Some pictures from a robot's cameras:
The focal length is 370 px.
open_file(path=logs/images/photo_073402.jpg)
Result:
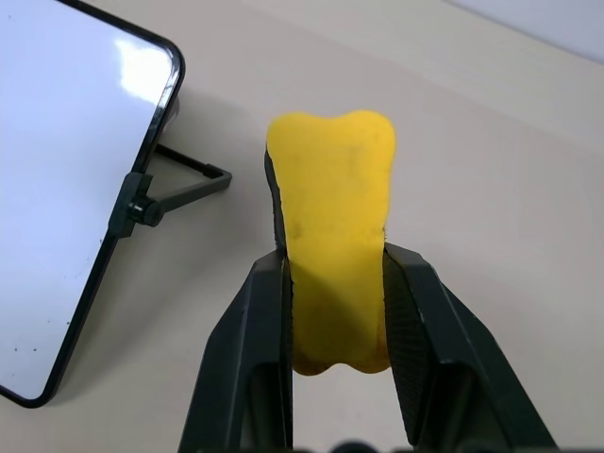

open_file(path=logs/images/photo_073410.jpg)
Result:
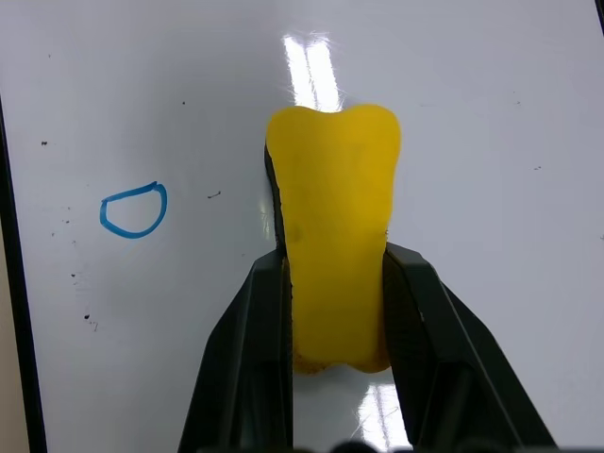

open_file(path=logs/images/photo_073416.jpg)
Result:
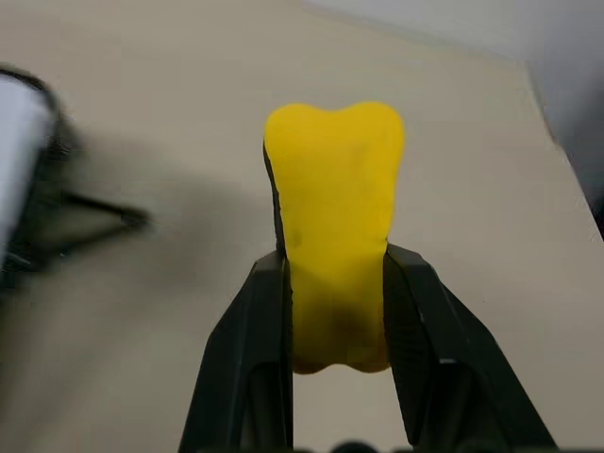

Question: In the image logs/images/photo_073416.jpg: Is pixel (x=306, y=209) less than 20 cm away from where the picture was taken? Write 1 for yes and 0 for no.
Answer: 1

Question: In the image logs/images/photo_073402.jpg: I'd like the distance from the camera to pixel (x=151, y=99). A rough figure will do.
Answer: 18 cm

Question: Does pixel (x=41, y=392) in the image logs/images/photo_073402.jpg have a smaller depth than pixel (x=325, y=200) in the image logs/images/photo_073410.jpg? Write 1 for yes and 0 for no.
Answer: 0

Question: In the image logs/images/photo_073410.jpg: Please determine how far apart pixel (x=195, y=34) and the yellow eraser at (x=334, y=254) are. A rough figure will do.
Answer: 9 cm

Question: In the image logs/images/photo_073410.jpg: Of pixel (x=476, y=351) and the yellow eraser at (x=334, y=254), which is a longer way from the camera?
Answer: The yellow eraser at (x=334, y=254)

